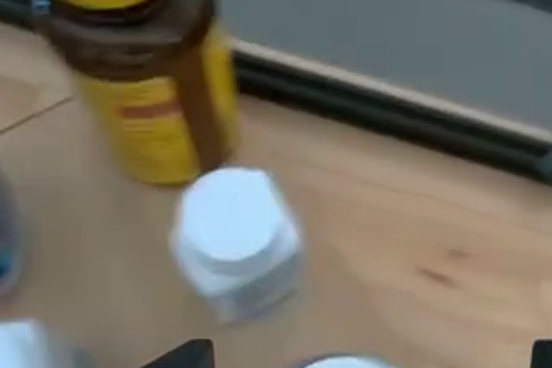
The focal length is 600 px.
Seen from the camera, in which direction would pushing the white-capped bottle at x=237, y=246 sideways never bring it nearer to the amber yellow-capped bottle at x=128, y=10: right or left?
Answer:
right
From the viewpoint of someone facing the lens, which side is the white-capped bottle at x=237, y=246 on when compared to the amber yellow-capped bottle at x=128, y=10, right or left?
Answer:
left
